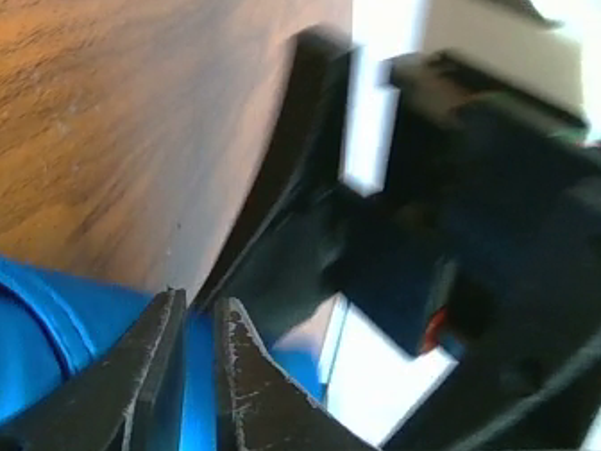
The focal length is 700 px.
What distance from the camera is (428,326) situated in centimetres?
21.9

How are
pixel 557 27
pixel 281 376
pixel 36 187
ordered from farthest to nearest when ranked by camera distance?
1. pixel 557 27
2. pixel 36 187
3. pixel 281 376

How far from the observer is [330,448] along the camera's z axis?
2.98 inches

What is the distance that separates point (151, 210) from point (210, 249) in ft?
0.23

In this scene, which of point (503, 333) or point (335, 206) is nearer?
point (503, 333)

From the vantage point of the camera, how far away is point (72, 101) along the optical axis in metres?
0.15

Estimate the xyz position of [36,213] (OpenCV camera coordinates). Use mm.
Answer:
(-55, -2, 142)

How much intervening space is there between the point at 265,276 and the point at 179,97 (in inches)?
2.45

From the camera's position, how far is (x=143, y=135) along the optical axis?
193 mm

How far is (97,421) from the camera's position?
3.26 inches

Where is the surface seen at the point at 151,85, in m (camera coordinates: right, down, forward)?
(-0.043, -0.040, 0.194)

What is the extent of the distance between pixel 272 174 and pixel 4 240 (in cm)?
9.2

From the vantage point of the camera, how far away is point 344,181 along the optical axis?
0.22 m

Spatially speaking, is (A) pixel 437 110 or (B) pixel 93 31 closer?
(B) pixel 93 31

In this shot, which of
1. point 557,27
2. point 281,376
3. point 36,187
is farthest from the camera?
point 557,27

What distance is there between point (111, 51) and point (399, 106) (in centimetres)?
8.3

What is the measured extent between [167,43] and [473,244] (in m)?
0.10

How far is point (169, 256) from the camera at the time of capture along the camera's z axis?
0.23 m

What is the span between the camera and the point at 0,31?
0.12m

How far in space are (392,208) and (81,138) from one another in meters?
0.10

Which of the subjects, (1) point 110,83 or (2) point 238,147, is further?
(2) point 238,147

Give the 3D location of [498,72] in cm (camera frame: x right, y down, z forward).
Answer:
(5.0, -3.9, 18.2)

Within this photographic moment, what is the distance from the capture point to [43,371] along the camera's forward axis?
107mm
